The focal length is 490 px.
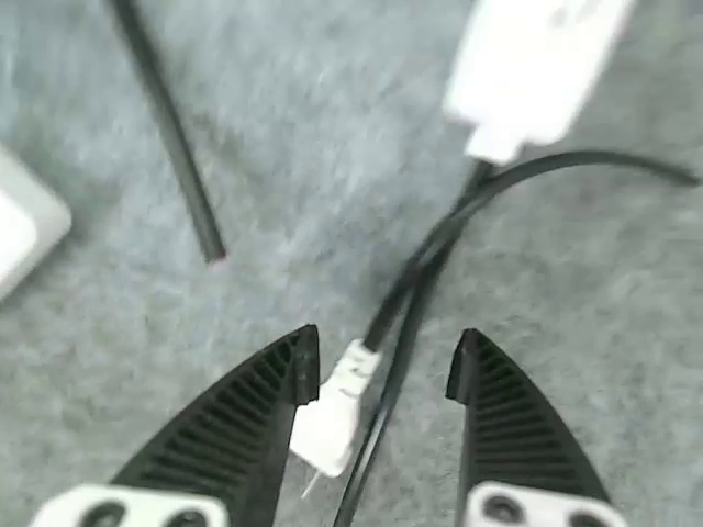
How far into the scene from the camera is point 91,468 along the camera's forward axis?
0.157 metres

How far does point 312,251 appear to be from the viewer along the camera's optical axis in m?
0.144

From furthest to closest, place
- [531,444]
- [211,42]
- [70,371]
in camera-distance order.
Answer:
[70,371], [211,42], [531,444]

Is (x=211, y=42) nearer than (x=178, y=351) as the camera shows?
Yes

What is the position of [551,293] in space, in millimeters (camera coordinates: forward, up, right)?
(156, -9, 59)

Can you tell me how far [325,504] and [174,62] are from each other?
14.5cm

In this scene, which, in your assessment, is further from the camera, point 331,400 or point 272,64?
point 331,400

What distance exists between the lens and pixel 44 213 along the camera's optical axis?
12.4cm

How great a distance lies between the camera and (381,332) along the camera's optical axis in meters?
0.144

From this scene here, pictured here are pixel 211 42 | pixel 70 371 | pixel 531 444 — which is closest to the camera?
pixel 531 444

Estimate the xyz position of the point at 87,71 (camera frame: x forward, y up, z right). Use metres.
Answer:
(0.125, 0.048, -0.069)

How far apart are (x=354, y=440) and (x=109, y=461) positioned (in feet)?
0.255

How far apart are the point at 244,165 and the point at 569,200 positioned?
0.095 m

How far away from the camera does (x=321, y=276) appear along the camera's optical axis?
0.147 m

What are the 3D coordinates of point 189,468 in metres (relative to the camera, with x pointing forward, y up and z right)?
(0.082, -0.034, -0.029)

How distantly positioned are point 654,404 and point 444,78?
0.132m

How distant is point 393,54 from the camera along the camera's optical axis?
0.131 m

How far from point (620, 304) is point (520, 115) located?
0.076m

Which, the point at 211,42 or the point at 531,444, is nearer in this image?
the point at 531,444

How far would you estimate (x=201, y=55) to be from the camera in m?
0.127

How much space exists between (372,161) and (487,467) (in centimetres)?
8.5

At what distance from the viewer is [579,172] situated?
146 mm

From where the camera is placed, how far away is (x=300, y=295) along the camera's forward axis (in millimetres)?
148
